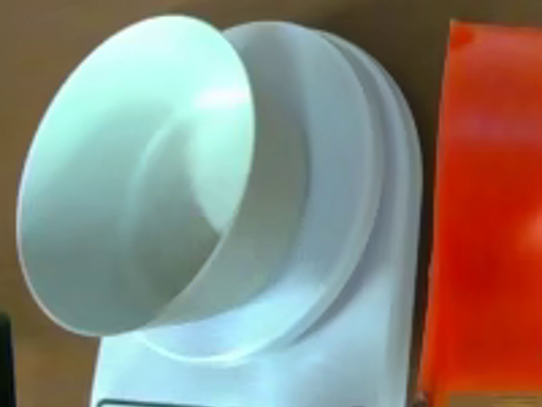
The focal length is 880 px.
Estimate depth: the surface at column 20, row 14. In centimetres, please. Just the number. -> 57.3
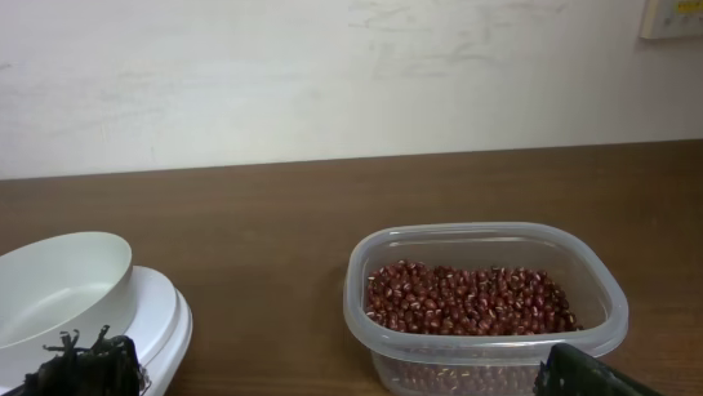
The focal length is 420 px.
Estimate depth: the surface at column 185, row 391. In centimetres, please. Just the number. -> 28.7
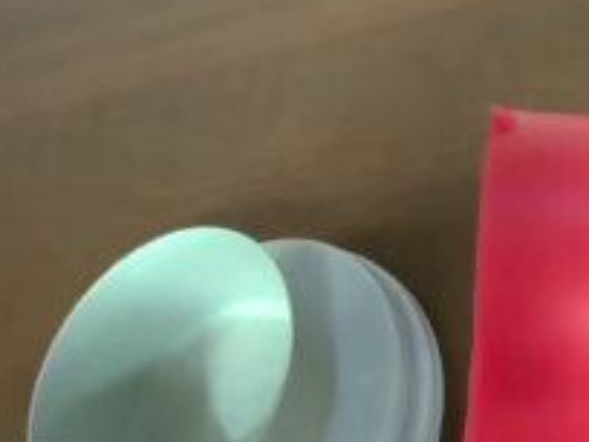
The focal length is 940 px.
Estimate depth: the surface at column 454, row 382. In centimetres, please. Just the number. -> 38.2
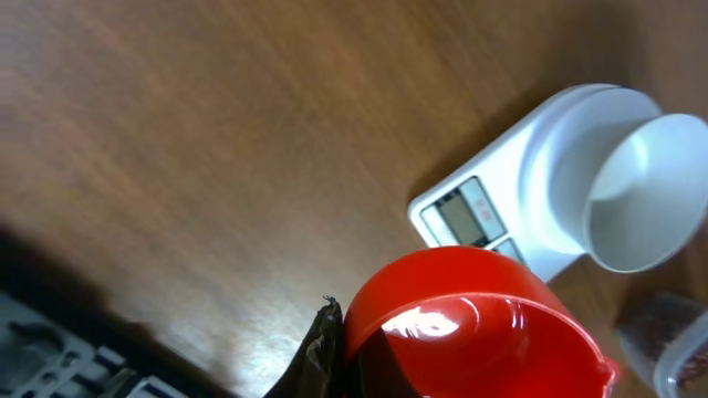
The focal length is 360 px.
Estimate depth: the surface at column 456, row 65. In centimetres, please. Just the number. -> 27.7
